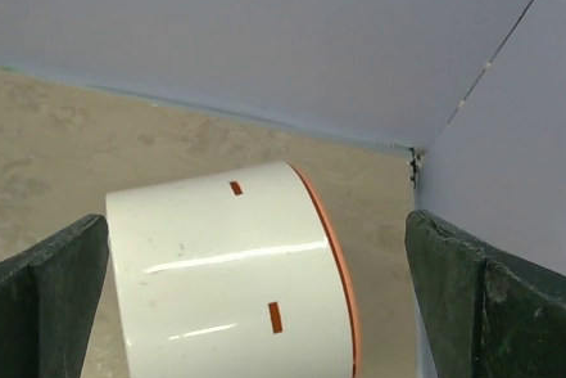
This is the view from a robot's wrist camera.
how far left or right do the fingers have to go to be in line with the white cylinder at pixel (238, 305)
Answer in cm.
1.4 cm left to line up with the white cylinder at pixel (238, 305).
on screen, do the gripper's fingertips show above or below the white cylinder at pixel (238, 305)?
The gripper's fingertips appear above the white cylinder at pixel (238, 305) in the shot.
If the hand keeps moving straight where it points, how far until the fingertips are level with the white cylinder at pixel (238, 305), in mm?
Looks like 68 mm.
